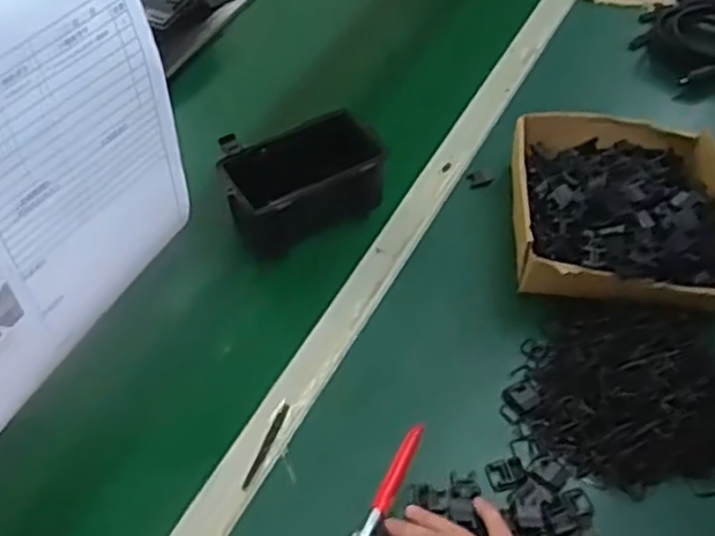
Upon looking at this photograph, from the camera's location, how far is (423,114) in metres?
0.993

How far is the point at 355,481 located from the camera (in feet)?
2.197

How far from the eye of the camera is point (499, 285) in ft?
2.596

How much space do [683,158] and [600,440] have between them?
369 millimetres

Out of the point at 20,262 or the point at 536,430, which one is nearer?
the point at 20,262

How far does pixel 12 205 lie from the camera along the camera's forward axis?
1.072ft

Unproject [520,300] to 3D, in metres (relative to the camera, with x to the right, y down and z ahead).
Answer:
(0.160, 0.032, 0.787)

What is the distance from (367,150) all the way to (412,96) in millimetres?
255

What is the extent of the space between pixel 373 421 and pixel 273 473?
0.101m

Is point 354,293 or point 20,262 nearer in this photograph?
point 20,262

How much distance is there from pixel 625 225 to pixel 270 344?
362 millimetres

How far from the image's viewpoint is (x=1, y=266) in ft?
1.092

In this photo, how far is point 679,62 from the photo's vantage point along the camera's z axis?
39.17 inches

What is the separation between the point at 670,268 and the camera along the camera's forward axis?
745 millimetres

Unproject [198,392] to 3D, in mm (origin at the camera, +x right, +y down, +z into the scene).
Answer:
(-163, 126, 771)

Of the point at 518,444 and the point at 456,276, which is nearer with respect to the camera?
the point at 518,444

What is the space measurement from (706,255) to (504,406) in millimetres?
240

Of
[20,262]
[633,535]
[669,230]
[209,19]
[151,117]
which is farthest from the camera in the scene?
[209,19]

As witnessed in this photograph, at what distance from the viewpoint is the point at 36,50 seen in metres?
0.308

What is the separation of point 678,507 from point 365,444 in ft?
0.852

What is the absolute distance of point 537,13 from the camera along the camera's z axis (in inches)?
42.77

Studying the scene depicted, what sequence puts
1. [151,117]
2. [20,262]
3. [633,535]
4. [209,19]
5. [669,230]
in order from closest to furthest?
[20,262], [151,117], [633,535], [669,230], [209,19]

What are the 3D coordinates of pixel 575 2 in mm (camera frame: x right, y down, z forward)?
(298, -366, 1087)
